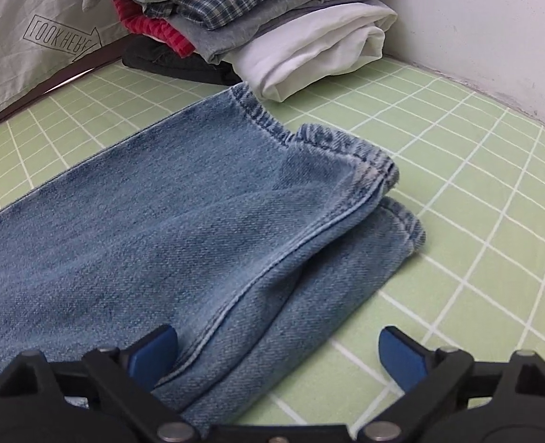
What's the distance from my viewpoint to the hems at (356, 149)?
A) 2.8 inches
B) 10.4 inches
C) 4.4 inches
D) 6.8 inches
D) 6.8 inches
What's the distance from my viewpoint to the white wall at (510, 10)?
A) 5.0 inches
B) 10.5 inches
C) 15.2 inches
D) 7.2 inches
B) 10.5 inches
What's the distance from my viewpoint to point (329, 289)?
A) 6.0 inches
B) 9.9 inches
A) 6.0 inches
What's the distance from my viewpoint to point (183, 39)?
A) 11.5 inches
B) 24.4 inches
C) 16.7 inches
A) 11.5 inches
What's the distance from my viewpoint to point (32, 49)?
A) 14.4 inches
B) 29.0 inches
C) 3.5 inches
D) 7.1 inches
A) 14.4 inches
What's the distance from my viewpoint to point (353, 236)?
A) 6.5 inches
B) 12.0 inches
A) 6.5 inches
